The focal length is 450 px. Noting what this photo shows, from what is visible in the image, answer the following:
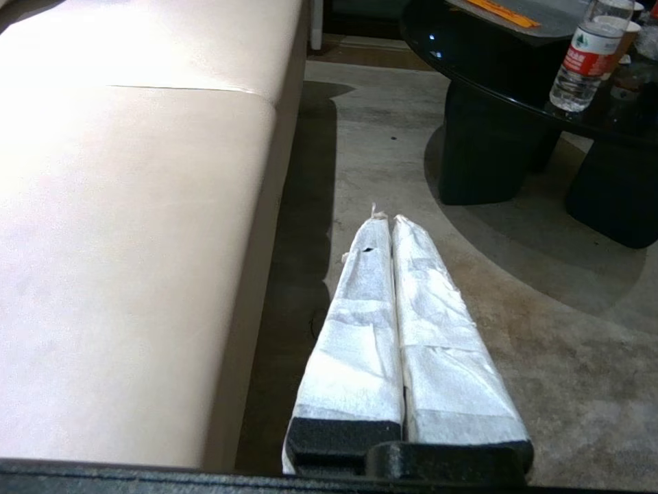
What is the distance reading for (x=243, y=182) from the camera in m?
0.535

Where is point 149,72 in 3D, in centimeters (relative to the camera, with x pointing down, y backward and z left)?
(-28.8, -74.3, 29.6)

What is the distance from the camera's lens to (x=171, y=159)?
55.4cm

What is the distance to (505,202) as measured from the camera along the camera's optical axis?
1232 mm

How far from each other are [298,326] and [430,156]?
75.9 centimetres

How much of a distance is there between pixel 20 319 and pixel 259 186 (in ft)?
0.902

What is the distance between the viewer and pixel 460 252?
107.5cm

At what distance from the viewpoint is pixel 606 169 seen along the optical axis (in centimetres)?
107.2

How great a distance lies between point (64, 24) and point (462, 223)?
98.6 centimetres

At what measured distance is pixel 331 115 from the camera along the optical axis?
5.035 feet

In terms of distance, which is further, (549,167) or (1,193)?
(549,167)

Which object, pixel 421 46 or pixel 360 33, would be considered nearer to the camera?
pixel 421 46

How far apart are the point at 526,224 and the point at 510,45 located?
45.9 centimetres

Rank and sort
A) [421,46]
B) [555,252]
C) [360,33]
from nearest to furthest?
[421,46], [555,252], [360,33]

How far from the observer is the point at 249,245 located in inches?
18.60

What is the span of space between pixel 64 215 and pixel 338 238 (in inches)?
27.25

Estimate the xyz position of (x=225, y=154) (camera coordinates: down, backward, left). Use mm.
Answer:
(-119, -575, 133)

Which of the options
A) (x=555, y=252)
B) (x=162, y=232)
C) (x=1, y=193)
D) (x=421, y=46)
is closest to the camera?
(x=162, y=232)

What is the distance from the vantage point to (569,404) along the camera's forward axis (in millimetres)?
796

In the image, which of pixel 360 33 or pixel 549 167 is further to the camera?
pixel 360 33

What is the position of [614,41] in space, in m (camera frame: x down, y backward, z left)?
(-0.298, -0.624, -0.414)

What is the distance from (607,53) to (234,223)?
595mm

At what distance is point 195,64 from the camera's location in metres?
0.784
